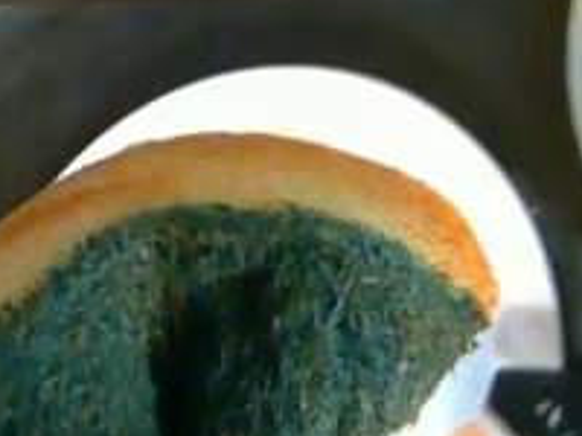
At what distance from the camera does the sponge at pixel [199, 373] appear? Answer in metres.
0.08 metres.
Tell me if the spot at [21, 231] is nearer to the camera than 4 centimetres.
No.
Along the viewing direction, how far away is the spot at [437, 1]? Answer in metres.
0.32 metres.
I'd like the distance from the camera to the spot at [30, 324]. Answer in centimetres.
8 centimetres.
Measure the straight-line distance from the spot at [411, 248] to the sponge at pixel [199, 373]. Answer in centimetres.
2 centimetres.
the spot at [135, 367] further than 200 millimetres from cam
No.
